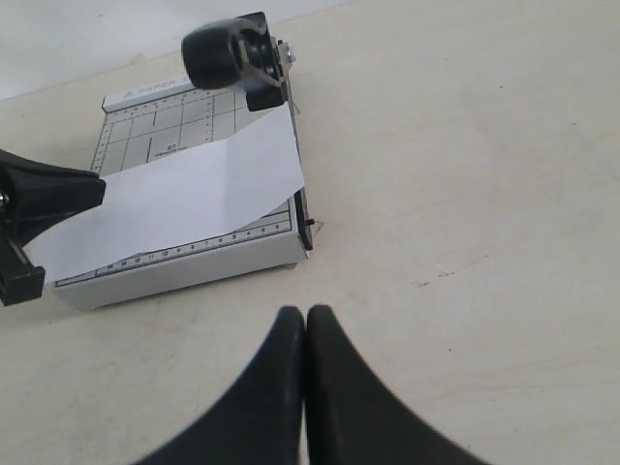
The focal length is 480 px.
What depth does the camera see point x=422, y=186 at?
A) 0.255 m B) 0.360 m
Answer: B
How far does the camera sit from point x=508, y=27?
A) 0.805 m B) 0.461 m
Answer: B
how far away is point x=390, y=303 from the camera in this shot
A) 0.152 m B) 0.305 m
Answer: B
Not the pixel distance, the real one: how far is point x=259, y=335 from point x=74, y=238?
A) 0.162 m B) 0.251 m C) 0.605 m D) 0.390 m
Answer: A
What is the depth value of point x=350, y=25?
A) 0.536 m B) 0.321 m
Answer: A
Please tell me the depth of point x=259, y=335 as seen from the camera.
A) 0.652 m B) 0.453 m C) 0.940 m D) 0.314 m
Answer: D
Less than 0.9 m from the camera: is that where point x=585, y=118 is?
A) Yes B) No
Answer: A
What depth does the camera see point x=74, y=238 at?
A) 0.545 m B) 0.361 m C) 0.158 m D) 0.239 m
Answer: B
